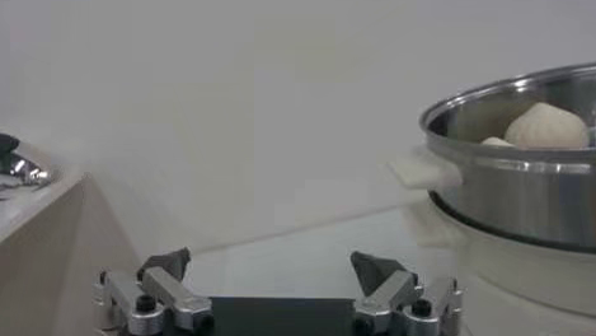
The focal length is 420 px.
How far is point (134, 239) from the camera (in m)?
0.76
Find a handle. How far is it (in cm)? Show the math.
Location: (422, 169)
Edge pixels: (389, 168), (458, 168)
Apparent span = 458 - 389 = 69 px
Real span ~ 6.2 cm
Depth = focal length * real span / apparent span = 420 * 6.2 / 69 = 37.7 cm
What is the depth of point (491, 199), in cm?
31.3
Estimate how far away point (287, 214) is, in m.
0.74
